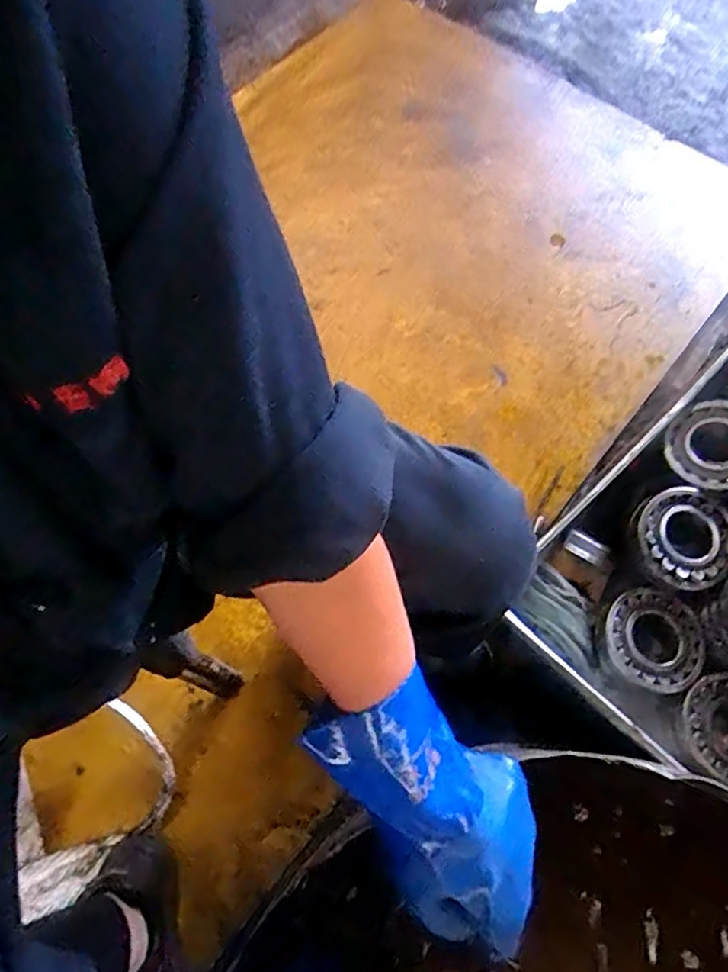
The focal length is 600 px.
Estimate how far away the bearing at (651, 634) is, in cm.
66.9
